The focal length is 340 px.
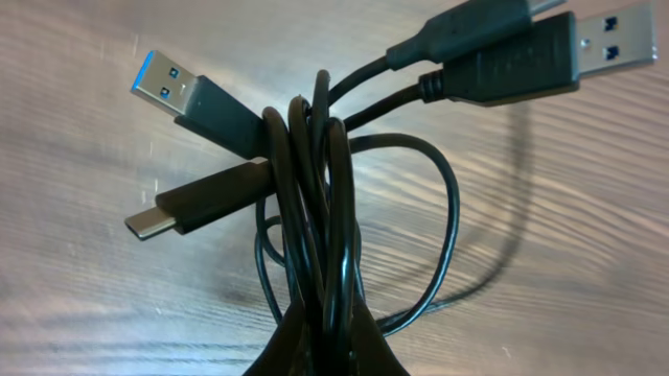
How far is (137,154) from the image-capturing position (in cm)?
21.4

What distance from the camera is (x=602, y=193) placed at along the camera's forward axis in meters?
0.286

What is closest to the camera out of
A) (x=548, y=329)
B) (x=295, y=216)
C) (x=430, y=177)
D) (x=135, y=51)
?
(x=295, y=216)

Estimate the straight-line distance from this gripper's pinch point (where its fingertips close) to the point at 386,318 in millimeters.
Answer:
169

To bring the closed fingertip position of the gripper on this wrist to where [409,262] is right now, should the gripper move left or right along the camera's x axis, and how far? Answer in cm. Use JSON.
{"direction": "right", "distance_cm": 5.5}

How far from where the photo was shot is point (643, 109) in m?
0.294

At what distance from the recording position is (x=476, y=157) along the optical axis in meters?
0.261

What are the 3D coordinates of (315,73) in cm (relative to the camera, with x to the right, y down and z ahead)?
(-1.4, -8.0, 23.6)

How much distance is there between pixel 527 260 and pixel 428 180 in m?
0.108

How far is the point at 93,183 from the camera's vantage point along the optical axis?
0.209m

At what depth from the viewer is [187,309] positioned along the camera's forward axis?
0.221m

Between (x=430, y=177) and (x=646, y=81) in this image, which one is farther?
(x=646, y=81)

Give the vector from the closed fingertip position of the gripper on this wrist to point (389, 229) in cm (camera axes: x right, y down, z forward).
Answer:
(4.0, -0.4, 15.3)

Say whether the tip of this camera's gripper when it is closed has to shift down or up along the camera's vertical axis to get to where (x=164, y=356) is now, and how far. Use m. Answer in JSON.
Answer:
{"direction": "down", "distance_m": 0.076}

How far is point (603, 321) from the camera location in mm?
288

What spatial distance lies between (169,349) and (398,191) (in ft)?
0.615

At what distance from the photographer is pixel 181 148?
0.719ft

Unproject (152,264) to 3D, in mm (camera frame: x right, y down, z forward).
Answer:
(-118, 49, 216)

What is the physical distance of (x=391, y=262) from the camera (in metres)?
0.248

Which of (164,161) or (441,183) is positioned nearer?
(164,161)

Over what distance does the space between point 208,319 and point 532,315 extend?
0.818 ft

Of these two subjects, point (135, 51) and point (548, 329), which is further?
point (548, 329)

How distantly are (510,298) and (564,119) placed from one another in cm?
15.3

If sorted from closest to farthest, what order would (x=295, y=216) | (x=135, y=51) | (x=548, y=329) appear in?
(x=295, y=216)
(x=135, y=51)
(x=548, y=329)

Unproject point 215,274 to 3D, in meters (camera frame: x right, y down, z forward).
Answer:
(-0.079, 0.057, 0.224)

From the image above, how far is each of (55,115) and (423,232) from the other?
0.830 feet

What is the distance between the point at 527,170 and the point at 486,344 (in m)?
0.141
